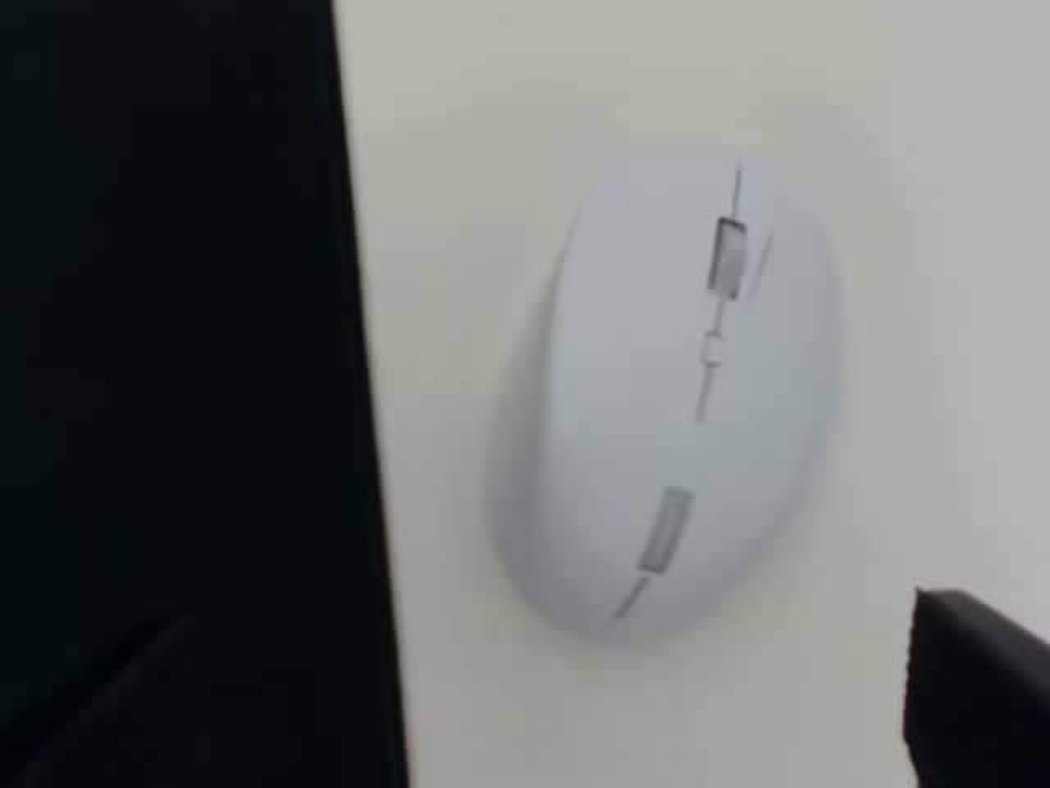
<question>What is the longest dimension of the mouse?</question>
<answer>0.105 metres.</answer>
